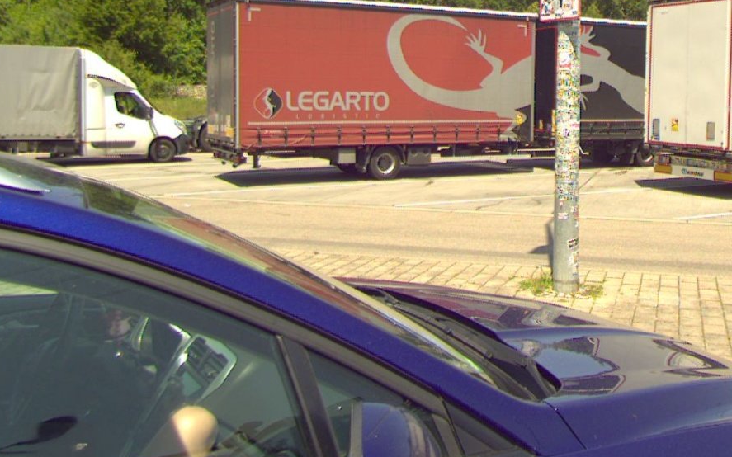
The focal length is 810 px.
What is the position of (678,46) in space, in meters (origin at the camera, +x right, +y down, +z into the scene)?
(6.51, -3.61, 16.04)

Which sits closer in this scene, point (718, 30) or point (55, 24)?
point (718, 30)

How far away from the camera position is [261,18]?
17.5 metres

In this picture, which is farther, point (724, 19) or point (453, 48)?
point (453, 48)

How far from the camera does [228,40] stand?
1749cm

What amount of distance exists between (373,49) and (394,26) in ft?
2.34

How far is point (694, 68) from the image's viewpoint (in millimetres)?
15676

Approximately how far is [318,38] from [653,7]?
7395 mm

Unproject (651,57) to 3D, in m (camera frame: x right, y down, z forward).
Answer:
(6.17, -3.53, 16.75)

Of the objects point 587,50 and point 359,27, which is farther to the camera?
point 587,50

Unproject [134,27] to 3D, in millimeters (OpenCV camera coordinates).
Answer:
(-10378, -8782, 37435)

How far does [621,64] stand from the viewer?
2176cm

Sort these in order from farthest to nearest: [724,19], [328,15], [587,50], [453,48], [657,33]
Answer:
[587,50], [453,48], [328,15], [657,33], [724,19]

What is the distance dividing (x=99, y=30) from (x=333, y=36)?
906 inches

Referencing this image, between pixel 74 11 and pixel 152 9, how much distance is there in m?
3.69

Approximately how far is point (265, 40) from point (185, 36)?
25.5 m

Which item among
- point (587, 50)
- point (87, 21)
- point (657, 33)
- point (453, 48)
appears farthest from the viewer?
point (87, 21)

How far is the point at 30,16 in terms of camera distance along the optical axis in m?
40.0

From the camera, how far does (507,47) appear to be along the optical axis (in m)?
20.1

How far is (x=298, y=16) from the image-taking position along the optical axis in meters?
17.8

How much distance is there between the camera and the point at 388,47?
741 inches

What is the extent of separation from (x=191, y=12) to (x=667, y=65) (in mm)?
30307

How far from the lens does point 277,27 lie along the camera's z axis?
696 inches
